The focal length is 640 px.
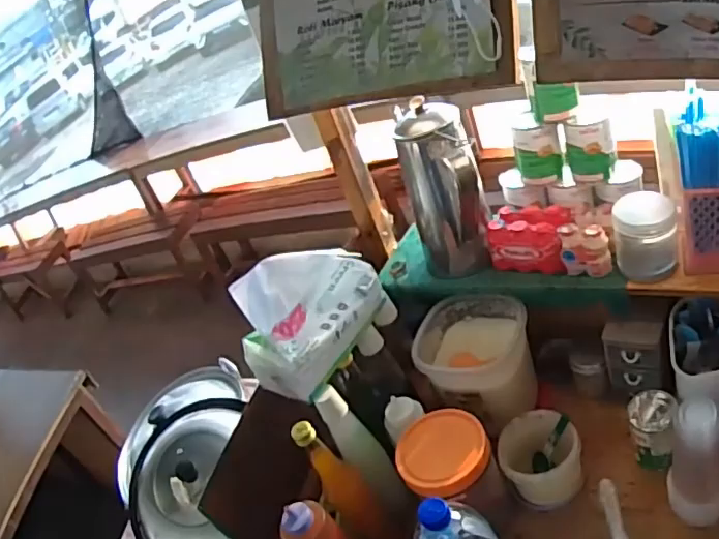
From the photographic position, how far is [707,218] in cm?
75.4

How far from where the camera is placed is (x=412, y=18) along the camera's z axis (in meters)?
0.72

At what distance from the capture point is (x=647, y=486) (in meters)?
0.81

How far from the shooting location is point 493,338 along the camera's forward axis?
100.3 cm

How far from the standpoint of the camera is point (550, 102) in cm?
82.9

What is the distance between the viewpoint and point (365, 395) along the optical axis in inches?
35.50

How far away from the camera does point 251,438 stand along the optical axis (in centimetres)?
85.7

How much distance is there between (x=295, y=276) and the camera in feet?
2.69
